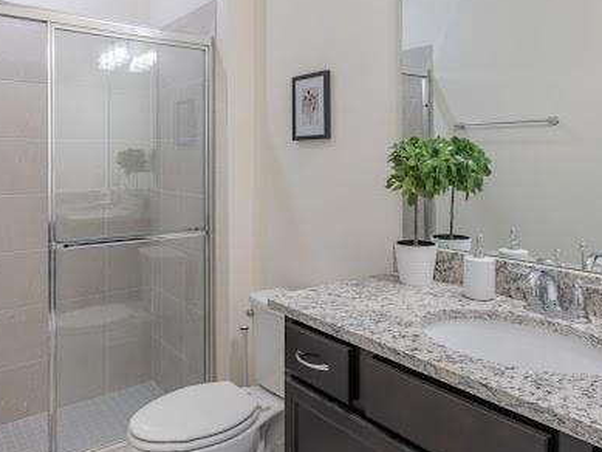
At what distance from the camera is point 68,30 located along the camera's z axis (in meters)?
2.10

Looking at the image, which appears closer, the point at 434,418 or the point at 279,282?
the point at 434,418

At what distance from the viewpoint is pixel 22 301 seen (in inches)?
103

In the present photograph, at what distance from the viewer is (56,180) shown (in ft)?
7.08

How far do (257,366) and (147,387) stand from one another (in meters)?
0.75

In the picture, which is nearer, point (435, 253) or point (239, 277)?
point (435, 253)

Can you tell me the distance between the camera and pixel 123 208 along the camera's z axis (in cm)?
238

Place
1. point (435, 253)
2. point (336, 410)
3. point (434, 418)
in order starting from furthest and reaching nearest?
point (435, 253)
point (336, 410)
point (434, 418)

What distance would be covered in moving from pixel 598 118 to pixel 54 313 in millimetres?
2134

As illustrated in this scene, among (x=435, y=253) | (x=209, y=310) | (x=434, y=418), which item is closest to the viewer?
(x=434, y=418)

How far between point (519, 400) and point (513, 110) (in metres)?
0.91

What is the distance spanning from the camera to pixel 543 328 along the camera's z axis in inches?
51.2

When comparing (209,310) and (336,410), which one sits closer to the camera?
(336,410)

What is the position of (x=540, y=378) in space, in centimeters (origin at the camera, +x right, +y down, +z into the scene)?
(42, 26, 96)

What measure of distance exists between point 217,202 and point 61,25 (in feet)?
3.40

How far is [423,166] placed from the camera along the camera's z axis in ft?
5.17

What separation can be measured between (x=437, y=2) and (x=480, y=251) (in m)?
0.81

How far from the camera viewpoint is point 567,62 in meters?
1.39

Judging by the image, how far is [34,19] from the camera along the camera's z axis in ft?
6.62

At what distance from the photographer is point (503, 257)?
5.09 ft

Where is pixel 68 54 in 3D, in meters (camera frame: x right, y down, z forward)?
(-0.99, -0.73, 2.13)

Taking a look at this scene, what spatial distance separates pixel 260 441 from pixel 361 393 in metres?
0.84

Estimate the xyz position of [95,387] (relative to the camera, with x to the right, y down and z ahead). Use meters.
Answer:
(-0.95, 0.74, 2.45)
